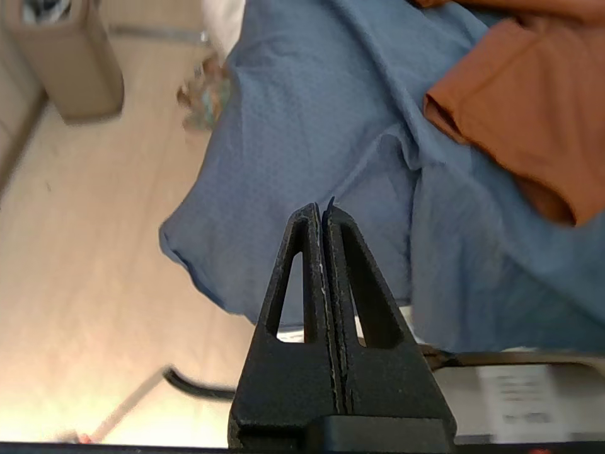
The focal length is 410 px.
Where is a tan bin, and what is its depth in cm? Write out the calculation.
Location: (66, 48)
Edge pixels: (33, 68), (108, 39)
Span in pixels = sqrt((108 - 33)^2 + (68 - 39)^2) = 80 px
True span: about 18.7 cm
Distance from the camera = focal length * true span / span in pixels = 410 * 18.7 / 80 = 95.8 cm
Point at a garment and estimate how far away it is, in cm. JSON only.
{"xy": [562, 95], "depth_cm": 34.1}
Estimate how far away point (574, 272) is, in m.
0.331
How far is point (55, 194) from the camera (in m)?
0.995
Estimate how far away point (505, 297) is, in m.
0.347
